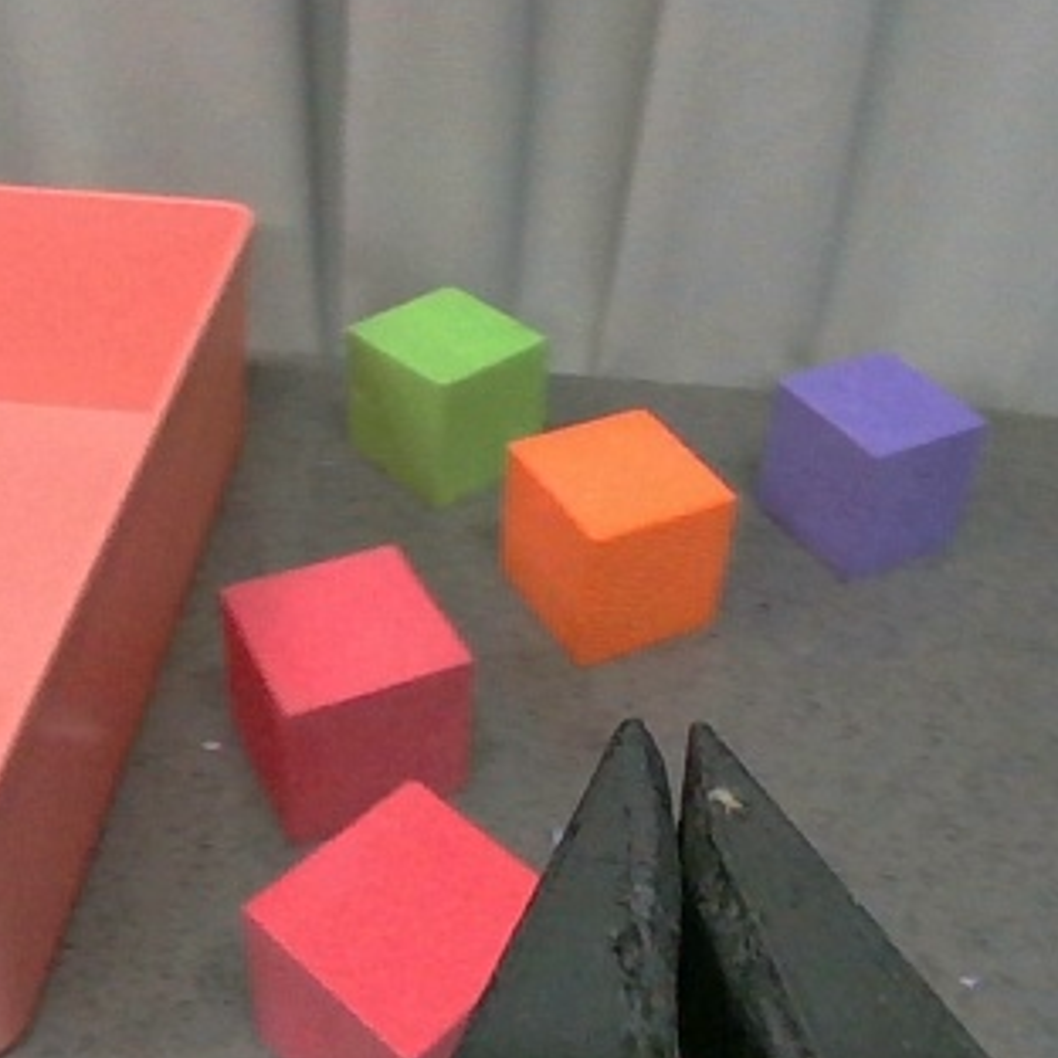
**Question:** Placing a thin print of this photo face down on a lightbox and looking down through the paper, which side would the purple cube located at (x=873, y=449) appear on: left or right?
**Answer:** left

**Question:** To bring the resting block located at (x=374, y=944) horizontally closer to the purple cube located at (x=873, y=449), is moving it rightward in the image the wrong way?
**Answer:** no

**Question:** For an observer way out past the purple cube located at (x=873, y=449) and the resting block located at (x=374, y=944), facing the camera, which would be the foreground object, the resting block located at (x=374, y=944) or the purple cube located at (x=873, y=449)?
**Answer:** the purple cube

